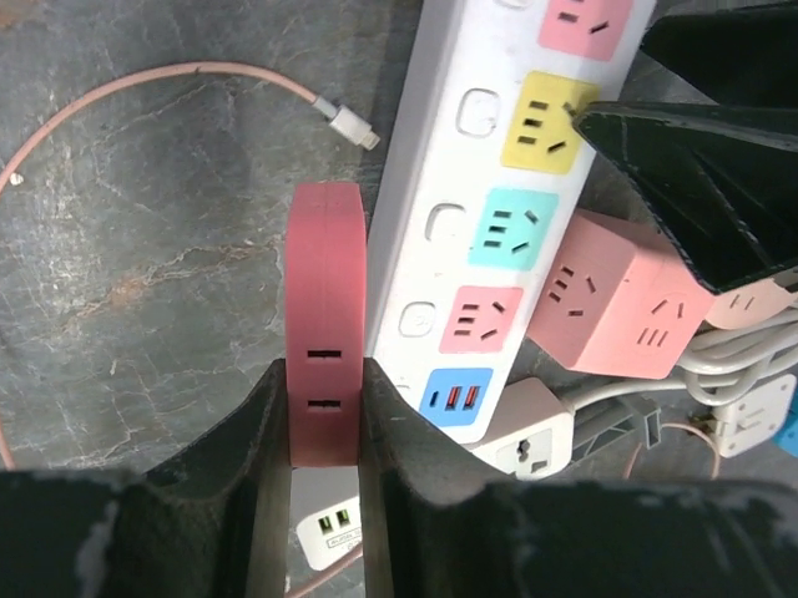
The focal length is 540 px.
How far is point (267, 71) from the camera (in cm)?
18.9
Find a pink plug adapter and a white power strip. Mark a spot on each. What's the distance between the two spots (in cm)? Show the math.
Pink plug adapter: pixel (621, 308), depth ≈ 21.5 cm
White power strip: pixel (489, 158), depth ≈ 19.9 cm
Gap in the image plane ≈ 8.0 cm
Depth gap = 21.5 - 19.9 = 1.6 cm
Straight-line distance = √(gap in the image plane² + depth gap²) = √(8.0² + 1.6²) = 8.2 cm
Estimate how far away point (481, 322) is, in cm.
23.6
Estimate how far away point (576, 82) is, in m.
0.194
